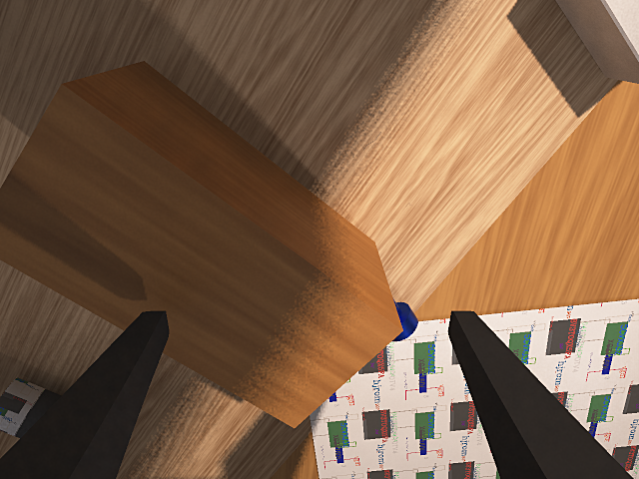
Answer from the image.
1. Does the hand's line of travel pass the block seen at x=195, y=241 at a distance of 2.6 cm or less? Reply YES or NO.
NO
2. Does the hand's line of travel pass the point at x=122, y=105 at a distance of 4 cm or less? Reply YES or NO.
NO
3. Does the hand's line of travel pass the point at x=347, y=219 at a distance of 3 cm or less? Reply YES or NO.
YES
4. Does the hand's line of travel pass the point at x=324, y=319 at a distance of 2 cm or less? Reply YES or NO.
YES
